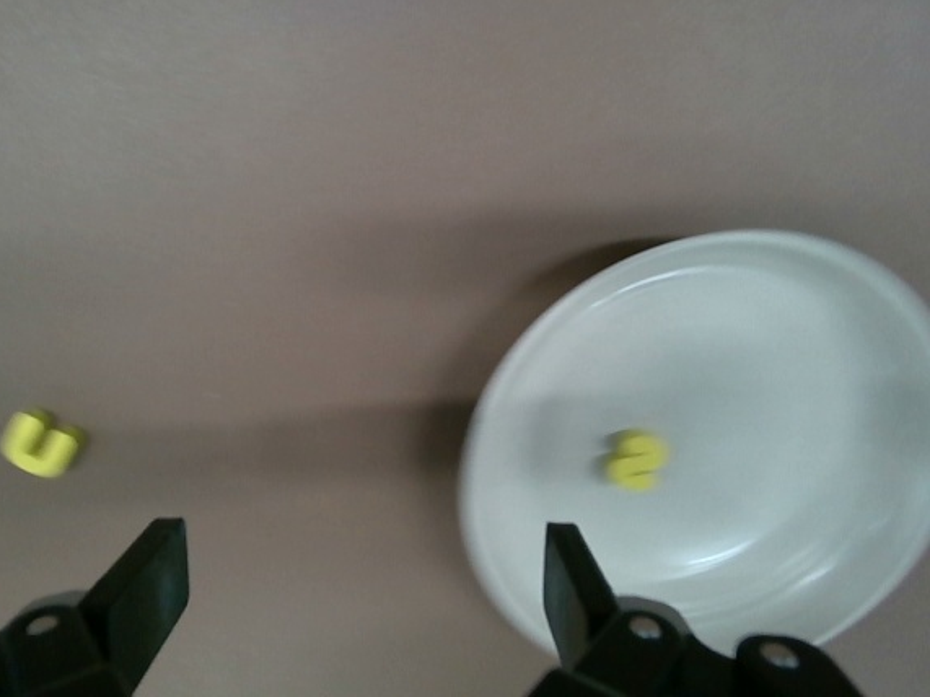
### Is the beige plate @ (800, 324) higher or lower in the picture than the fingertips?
higher

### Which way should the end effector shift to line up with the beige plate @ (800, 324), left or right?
right

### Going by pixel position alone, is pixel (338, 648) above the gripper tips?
no

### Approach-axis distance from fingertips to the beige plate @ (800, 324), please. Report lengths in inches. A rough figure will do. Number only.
4

